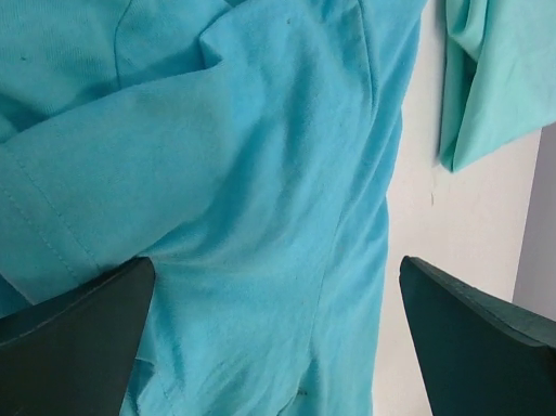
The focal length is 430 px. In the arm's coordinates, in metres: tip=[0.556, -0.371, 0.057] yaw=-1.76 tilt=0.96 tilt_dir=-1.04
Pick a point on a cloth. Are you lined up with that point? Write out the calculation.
Cloth: pixel (186, 109)
Spot straight below the gripper: (235, 255)
Offset right in the image ≈ -0.016 m
Offset up in the image ≈ 0.054 m
Image right, in the arm's axes = (cos(yaw), sin(yaw)) = (cos(-1.76), sin(-1.76)) = (-0.188, -0.982)
Image up, in the arm's axes = (-sin(yaw), cos(yaw)) = (0.982, -0.188)
Move = offset right × image right + offset up × image up = -0.016 × (-0.188, -0.982) + 0.054 × (0.982, -0.188) = (0.056, 0.006) m
Goal = tip + move = (0.556, -0.371) + (0.056, 0.006) = (0.612, -0.365) m
Distance to move = √(0.056² + 0.006²) = 0.056 m
Lined up (within 0.02 m)? 0.056 ≥ 0.02, so no
